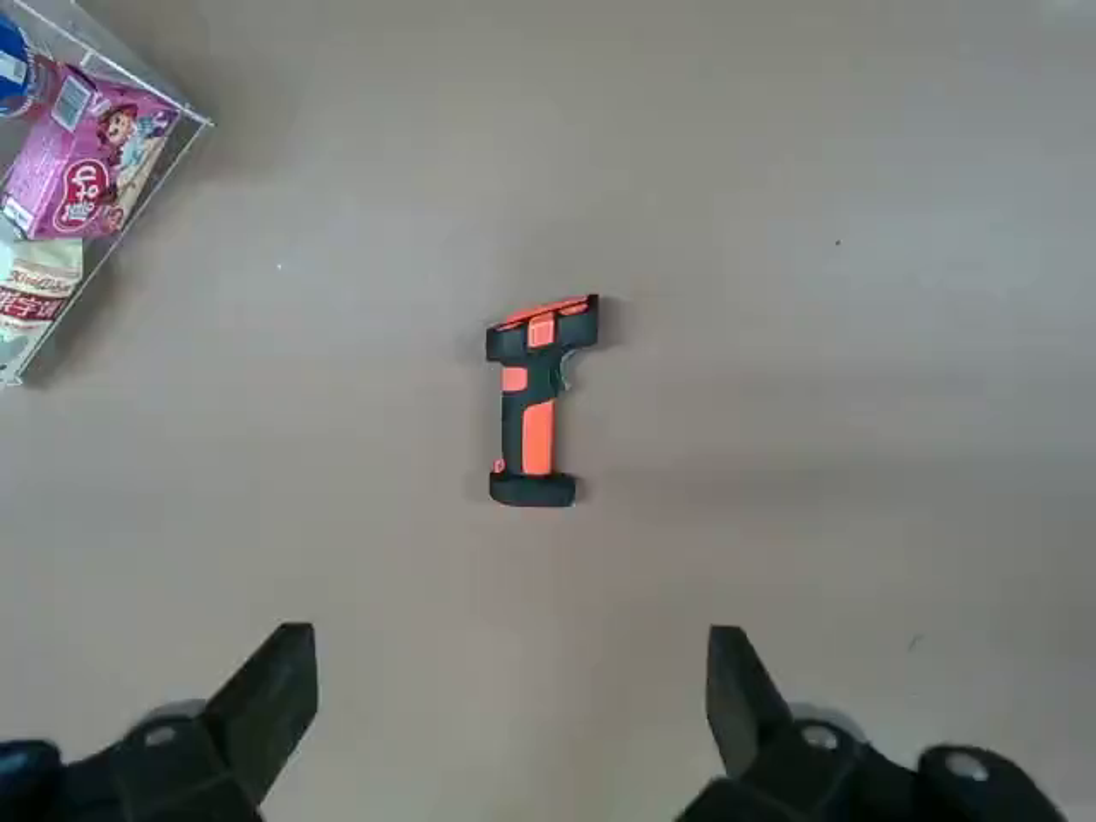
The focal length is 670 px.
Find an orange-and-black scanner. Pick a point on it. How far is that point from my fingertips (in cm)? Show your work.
Where the fingertips would meet: at (515, 636), depth: about 15.6 cm
Orange-and-black scanner: at (531, 341), depth: about 54.9 cm
Forward = object depth - fingertip depth = 54.9 - 15.6 = 39.3 cm
Right of the fingertips: about -0.8 cm
Down from the fingertips: about -11.6 cm
Total distance = sqrt(forward^2 + right^2 + down^2) = sqrt(39.3^2 + (-0.8)^2 + (-11.6)^2) = 41.0 cm
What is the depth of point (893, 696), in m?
0.65
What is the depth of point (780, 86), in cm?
57.7
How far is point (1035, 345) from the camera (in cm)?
60.0
